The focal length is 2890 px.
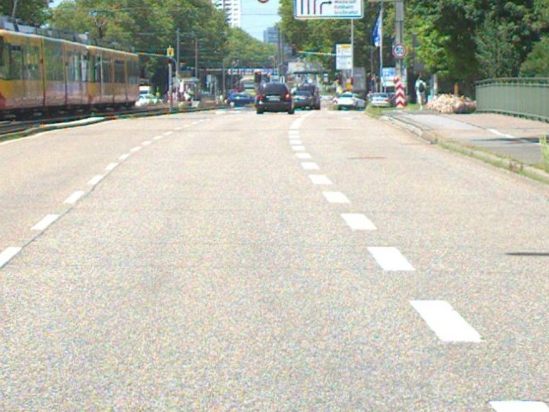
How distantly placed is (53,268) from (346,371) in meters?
7.67

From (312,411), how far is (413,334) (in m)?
3.90

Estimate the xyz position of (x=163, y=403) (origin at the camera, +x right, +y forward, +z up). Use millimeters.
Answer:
(-502, 13100, -891)

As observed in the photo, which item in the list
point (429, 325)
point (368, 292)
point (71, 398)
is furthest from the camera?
point (368, 292)

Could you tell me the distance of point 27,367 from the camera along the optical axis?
1483cm

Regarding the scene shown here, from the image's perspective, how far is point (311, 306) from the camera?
61.2ft

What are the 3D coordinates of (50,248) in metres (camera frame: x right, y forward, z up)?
(-1.89, 24.28, -0.36)

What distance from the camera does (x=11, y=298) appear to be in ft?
62.8

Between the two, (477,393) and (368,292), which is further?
(368,292)

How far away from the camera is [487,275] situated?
21493 millimetres

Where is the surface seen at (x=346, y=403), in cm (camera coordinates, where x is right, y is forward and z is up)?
(33, 1317, -89)

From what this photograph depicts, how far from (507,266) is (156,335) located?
6372 mm

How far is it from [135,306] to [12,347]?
2.77 meters

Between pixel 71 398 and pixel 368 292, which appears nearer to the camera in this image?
pixel 71 398

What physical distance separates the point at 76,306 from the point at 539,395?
562 centimetres

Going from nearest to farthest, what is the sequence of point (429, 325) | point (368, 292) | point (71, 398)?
point (71, 398) < point (429, 325) < point (368, 292)

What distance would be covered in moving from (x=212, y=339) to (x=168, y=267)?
584cm

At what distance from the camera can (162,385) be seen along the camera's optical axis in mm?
14007

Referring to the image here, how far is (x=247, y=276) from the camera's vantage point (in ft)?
69.4

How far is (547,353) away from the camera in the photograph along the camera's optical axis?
1555 cm

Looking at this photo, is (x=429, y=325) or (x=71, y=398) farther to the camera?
(x=429, y=325)

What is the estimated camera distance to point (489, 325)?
56.4 ft

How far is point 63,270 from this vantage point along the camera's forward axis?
863 inches
